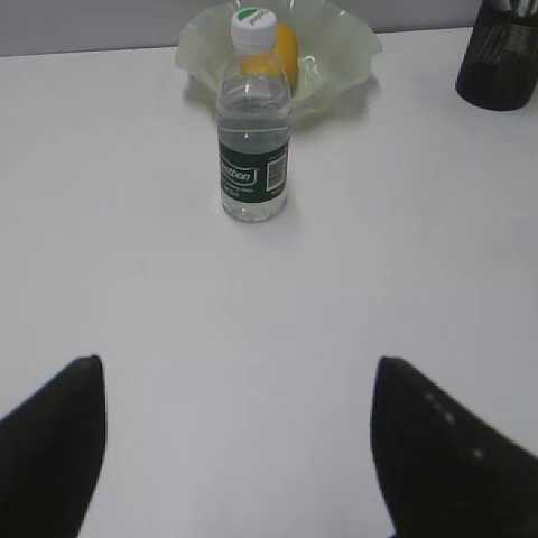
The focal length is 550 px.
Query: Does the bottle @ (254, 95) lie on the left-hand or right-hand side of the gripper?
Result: For the bottle @ (254, 95), it's right.
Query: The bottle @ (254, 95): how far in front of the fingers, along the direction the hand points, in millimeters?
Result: About 318 mm, forward only.
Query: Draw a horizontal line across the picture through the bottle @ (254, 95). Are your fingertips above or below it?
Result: The fingertips appear below the bottle @ (254, 95) in the picture.
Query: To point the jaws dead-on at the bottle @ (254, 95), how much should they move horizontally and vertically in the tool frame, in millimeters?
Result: The gripper should go 18 mm to the right and 35 mm up.
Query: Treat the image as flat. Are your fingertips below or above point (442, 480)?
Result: In the image, the fingertips are above point (442, 480).
